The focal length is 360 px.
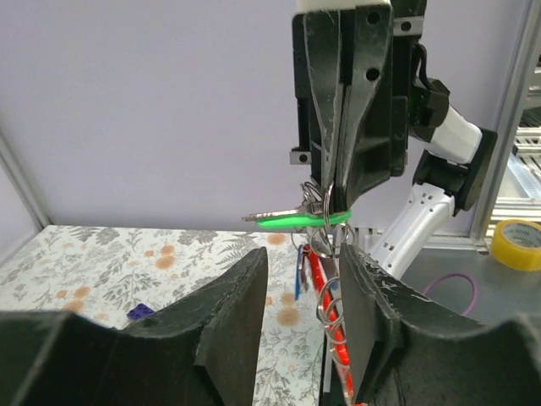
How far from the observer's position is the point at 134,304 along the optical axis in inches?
27.15

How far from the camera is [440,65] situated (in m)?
0.577

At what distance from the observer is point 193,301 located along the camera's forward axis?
3.48 inches

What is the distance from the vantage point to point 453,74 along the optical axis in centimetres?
58.0

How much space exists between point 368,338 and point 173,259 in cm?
74.4

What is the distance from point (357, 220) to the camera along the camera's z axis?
2.623ft

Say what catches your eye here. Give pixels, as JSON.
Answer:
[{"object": "thin silvery keyring", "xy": [325, 211]}, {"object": "blue-headed key", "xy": [298, 269]}, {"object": "short chain", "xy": [329, 309]}]

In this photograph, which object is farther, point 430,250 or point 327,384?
point 430,250

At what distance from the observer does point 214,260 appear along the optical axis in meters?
0.768

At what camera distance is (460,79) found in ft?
1.909

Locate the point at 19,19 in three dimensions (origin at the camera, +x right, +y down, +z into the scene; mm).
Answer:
(-442, -325, 689)

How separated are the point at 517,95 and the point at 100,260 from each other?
2.814 feet

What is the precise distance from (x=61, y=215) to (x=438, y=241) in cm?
89.1

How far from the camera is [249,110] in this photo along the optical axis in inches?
27.41

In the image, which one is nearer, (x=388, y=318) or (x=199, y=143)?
(x=388, y=318)

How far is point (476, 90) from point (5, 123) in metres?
0.937

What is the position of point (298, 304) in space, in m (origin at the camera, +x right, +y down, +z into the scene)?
(0.052, 0.180, 0.640)

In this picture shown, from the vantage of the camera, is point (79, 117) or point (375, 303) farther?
point (79, 117)
